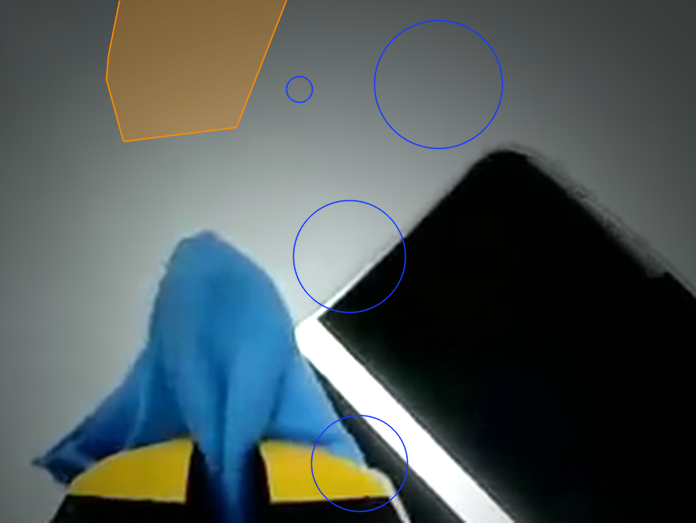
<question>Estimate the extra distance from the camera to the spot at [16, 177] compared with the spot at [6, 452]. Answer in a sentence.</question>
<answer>Measured from the camera, the spot at [16, 177] sits behind the spot at [6, 452] by 4.4 centimetres.</answer>
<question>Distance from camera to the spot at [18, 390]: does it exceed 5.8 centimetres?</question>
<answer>Yes</answer>
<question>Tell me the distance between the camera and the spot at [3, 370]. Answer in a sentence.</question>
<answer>The distance from the camera to the spot at [3, 370] comes out to 13.7 centimetres.</answer>
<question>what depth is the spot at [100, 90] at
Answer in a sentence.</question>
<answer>In camera coordinates, the spot at [100, 90] has a depth of 19.0 centimetres.</answer>
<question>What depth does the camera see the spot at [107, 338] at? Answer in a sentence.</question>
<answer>The distance between the lens and the spot at [107, 338] is 14.4 centimetres.</answer>
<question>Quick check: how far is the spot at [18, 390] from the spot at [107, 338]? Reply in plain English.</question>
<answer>Straight-line distance, the spot at [18, 390] to the spot at [107, 338]: 3.4 centimetres.</answer>
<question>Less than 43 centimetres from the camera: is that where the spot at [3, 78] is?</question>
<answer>Yes</answer>
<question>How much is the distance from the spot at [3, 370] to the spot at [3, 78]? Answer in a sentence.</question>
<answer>distance from the spot at [3, 370] to the spot at [3, 78] is roughly 14.7 centimetres</answer>
